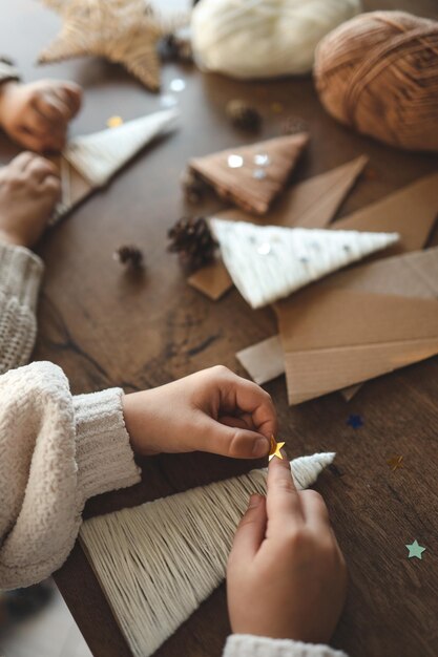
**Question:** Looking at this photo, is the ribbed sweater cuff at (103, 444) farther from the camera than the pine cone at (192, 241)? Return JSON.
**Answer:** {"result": false}

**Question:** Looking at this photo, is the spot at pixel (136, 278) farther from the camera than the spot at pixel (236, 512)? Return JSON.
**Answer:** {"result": true}

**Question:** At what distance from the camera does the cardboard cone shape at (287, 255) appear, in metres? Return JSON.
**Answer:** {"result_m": 0.723}

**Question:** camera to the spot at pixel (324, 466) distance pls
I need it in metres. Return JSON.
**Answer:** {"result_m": 0.629}

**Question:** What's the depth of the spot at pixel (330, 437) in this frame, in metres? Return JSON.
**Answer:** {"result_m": 0.651}

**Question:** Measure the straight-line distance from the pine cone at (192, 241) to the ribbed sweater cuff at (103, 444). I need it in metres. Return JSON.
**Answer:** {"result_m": 0.197}

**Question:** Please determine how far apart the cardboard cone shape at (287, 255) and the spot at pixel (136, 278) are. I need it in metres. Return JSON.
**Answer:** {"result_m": 0.129}

